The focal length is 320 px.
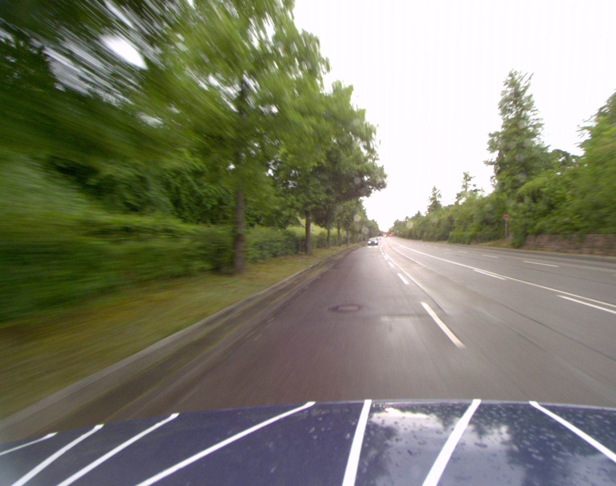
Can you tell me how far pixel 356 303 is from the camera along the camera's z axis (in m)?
8.00

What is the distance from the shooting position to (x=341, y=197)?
18581 millimetres

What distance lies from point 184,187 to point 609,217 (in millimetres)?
21479

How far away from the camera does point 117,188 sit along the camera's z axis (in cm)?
1392

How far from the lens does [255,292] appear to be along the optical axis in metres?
8.40

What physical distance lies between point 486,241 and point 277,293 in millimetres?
31047

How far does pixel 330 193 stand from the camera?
60.7 feet

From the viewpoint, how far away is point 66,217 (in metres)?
9.89

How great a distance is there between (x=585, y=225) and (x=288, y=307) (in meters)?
18.1

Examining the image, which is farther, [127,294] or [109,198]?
[109,198]

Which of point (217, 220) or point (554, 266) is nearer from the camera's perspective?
point (554, 266)

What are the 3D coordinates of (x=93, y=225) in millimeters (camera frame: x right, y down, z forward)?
(-5872, -511, 10498)

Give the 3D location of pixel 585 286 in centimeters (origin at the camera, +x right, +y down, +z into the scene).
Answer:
(802, 129, 796)

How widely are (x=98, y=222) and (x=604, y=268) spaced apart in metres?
18.4

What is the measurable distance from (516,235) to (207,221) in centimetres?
2208

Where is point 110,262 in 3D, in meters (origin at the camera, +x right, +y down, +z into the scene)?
(-3.26, 0.32, 6.28)

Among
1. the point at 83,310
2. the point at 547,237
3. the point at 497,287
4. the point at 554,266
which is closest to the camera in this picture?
the point at 83,310

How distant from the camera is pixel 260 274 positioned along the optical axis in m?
11.6

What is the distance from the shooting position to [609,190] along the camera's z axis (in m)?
12.8

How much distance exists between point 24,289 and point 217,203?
1437cm

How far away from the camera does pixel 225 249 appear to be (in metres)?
9.75

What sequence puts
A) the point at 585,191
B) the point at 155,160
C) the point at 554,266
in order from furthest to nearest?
the point at 585,191 > the point at 554,266 > the point at 155,160
